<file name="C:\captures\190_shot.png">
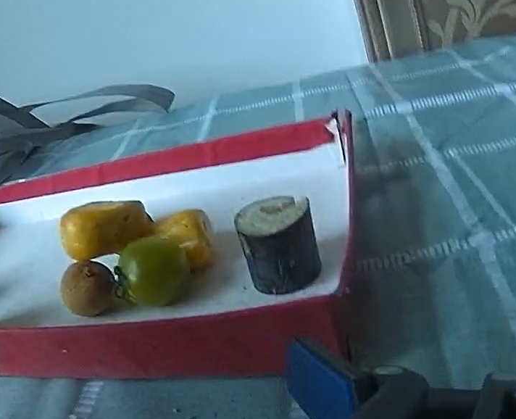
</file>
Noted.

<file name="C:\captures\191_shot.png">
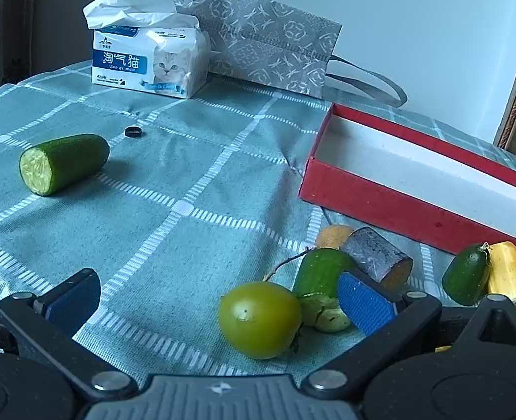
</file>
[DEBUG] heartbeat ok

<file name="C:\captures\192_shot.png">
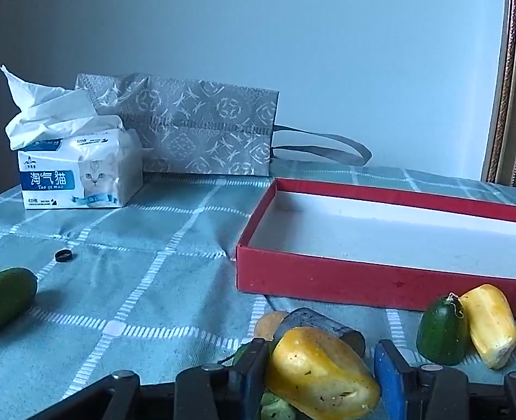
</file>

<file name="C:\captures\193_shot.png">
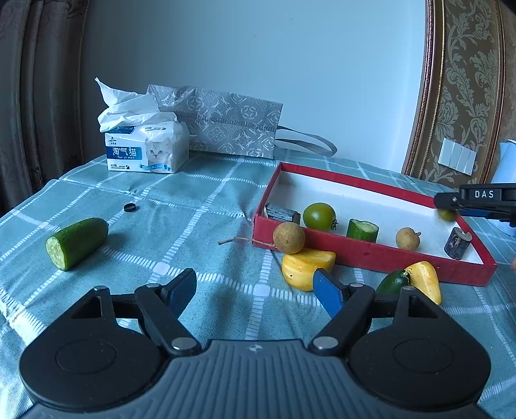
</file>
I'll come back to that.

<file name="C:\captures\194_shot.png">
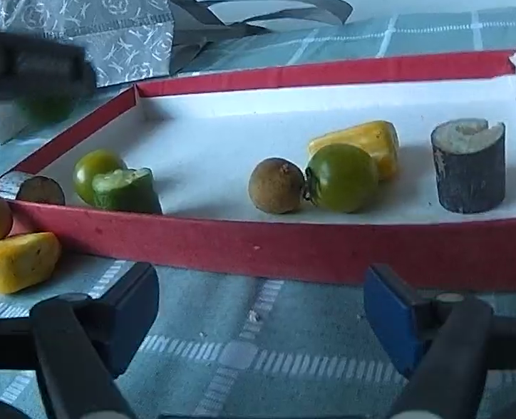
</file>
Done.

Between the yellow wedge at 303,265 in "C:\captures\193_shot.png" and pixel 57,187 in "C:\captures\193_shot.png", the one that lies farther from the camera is pixel 57,187 in "C:\captures\193_shot.png".
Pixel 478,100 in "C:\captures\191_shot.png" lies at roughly 71.8 cm from the camera.
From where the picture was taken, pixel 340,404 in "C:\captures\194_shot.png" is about 16.8 cm away.
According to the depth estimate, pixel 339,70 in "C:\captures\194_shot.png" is 36.0 cm from the camera.
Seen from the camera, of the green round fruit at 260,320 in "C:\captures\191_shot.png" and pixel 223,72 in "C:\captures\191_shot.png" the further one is pixel 223,72 in "C:\captures\191_shot.png".
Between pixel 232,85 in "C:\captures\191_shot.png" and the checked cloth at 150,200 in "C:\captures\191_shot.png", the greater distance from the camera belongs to pixel 232,85 in "C:\captures\191_shot.png".
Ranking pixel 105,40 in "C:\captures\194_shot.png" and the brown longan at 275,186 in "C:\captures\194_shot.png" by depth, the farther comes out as pixel 105,40 in "C:\captures\194_shot.png".
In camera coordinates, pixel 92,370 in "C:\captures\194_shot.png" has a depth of 7.3 cm.
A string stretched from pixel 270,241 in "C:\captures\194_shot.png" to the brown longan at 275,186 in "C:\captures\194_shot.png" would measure 5.2 cm.
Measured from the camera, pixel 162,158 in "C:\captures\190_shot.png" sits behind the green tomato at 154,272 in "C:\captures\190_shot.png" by 12.4 cm.
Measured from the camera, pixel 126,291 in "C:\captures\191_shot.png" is 17.3 cm away.
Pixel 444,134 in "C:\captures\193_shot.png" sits 56.1 cm from the camera.
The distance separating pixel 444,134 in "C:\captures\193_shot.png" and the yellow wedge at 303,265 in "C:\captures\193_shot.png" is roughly 73.6 cm.
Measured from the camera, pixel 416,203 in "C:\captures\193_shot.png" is 34.8 cm away.
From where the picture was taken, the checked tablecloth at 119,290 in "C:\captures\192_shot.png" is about 27.6 cm away.
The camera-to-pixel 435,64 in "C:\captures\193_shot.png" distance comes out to 46.0 cm.
